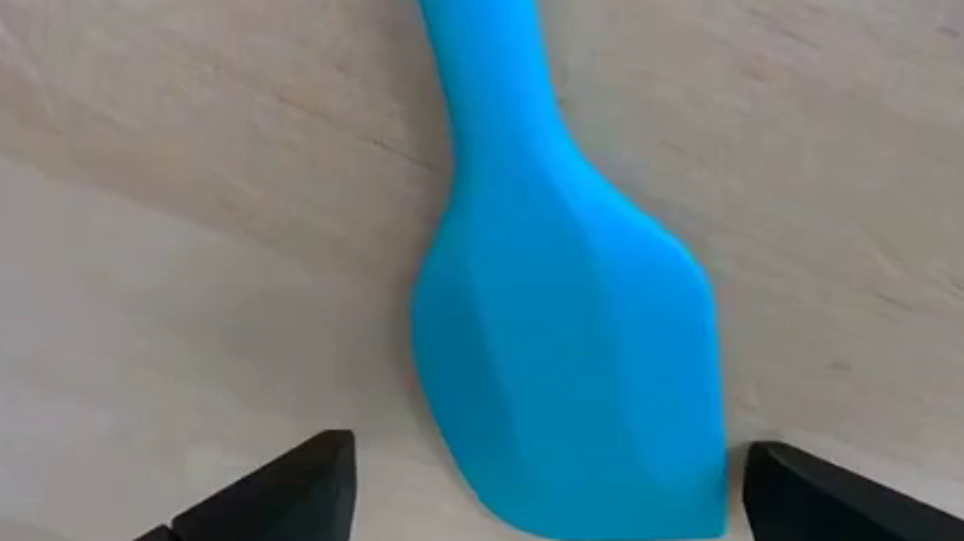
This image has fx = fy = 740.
In this camera frame, the fingers aim at the blue silicone spatula at pixel (562, 353) once they move up.
